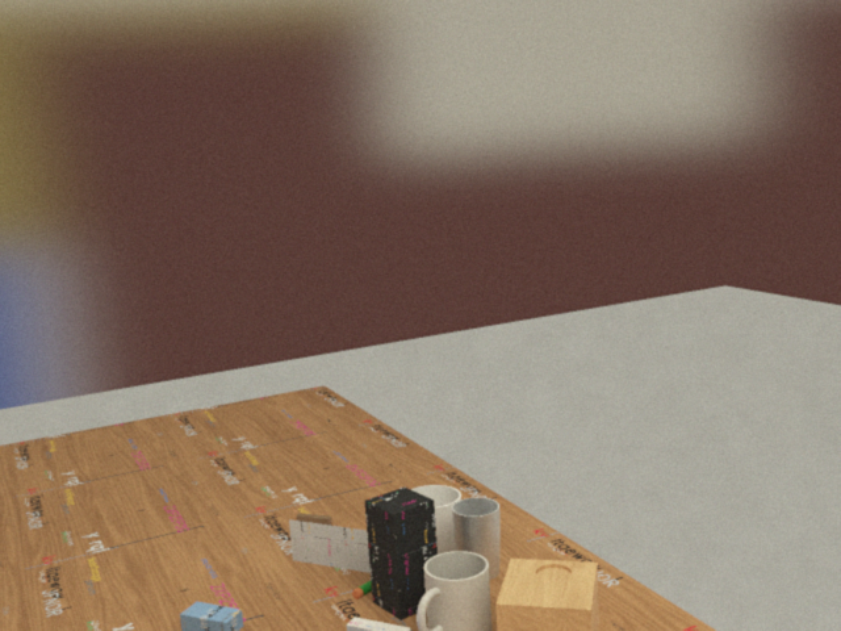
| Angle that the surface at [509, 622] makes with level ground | 90° |
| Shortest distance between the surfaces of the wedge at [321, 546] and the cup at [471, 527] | 10.4 cm |
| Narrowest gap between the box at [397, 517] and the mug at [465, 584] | 3.1 cm |
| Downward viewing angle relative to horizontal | 11° |
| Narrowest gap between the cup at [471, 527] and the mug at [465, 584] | 8.2 cm |
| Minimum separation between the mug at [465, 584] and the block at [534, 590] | 2.0 cm |
